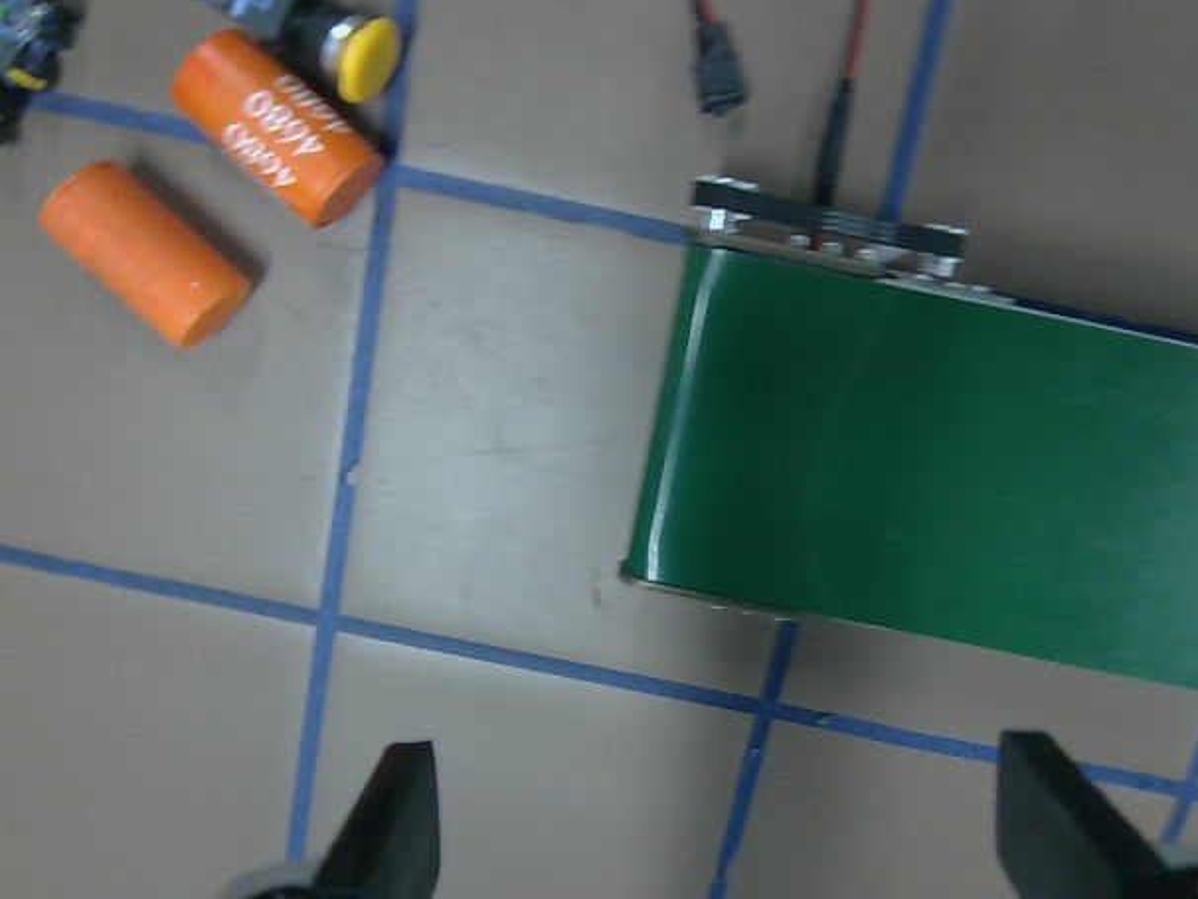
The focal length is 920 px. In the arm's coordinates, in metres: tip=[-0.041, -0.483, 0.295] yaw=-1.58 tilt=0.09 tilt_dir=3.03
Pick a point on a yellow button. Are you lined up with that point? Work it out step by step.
Yellow button: at (370, 50)
Going straight down, the gripper lands at: (675, 451)
Error right in the picture ≈ -0.129 m
Error up in the picture ≈ 0.172 m
Picture right, in the arm's axes = (cos(yaw), sin(yaw)) = (cos(-1.58), sin(-1.58)) = (-0.009, -1.000)
Picture up, in the arm's axes = (-sin(yaw), cos(yaw)) = (1.000, -0.009)
Move = error right * picture right + error up * picture up = -0.129 * (-0.009, -1.000) + 0.172 * (1.000, -0.009) = (0.173, 0.127) m
New position = tip + move = (-0.041, -0.483) + (0.173, 0.127) = (0.132, -0.356) m
Length of the move = sqrt(0.173^2 + 0.127^2) = 0.215 m
Lined up (within 0.02 m)? 0.215 >= 0.02, so no
